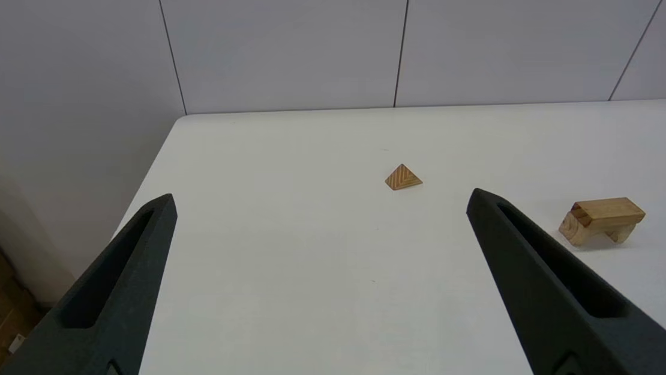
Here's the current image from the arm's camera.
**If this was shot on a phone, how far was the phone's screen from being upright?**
36 degrees

